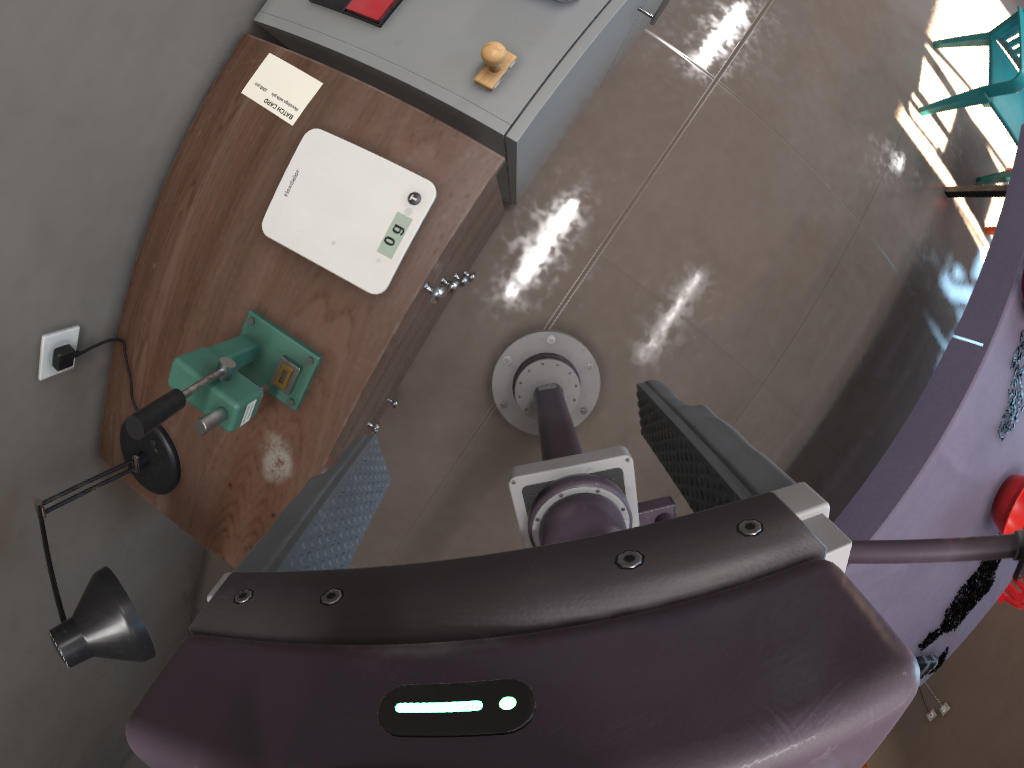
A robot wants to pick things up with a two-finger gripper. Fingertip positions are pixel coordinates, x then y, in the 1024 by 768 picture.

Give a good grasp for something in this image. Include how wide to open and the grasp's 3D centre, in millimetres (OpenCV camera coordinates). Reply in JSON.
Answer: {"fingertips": [[473, 62], [513, 57]], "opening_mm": 51, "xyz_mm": [-23, -405, 455]}

